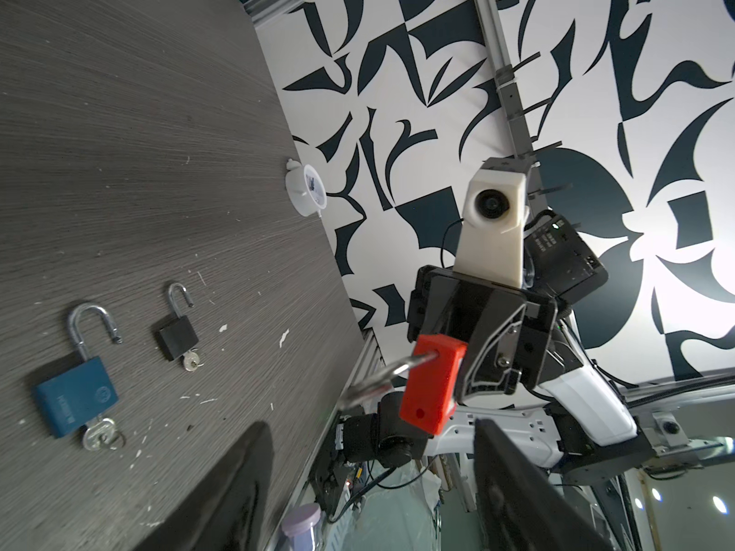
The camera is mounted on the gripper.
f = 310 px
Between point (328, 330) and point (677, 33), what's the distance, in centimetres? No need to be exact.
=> 80 cm
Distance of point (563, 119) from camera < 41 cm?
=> No
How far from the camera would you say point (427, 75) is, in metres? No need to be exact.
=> 0.63 m
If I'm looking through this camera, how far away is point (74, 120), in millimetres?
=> 256 mm
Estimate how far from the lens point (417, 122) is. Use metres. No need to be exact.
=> 0.66 m
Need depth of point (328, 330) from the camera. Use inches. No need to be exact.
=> 23 in
